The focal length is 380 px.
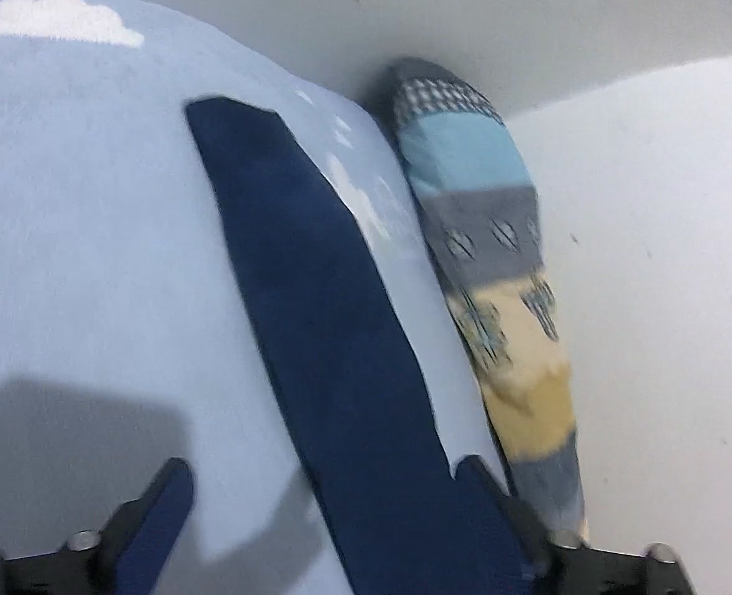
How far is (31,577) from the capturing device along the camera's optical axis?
0.034 m

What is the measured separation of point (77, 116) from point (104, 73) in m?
0.046

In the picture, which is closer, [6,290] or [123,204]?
[6,290]

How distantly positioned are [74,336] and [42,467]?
0.048m

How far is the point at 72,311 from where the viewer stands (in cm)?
11.0

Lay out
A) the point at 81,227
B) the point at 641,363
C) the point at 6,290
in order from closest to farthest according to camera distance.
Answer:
the point at 6,290 → the point at 81,227 → the point at 641,363

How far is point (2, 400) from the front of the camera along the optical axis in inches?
2.95

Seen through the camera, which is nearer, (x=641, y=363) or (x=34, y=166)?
(x=34, y=166)

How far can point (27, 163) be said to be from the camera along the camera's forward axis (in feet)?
0.339

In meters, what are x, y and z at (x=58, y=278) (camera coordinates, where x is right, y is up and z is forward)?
(-0.109, 0.011, 0.108)

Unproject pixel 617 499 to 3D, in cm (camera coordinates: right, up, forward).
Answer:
(86.9, -61.5, 96.1)

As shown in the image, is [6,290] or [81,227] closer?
[6,290]

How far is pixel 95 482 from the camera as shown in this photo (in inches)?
3.72

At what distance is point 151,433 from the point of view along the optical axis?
0.124m

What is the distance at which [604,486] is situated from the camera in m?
0.983

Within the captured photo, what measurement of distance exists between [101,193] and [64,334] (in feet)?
0.222

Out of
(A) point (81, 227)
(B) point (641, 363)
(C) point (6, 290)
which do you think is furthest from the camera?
(B) point (641, 363)

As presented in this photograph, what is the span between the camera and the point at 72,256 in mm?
116

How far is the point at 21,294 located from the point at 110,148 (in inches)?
3.52

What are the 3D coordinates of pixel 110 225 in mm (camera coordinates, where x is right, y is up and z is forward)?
(-106, 35, 137)

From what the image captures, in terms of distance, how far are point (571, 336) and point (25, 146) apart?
1.166m

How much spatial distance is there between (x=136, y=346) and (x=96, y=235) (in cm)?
5.0

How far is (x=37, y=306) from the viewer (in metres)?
0.097
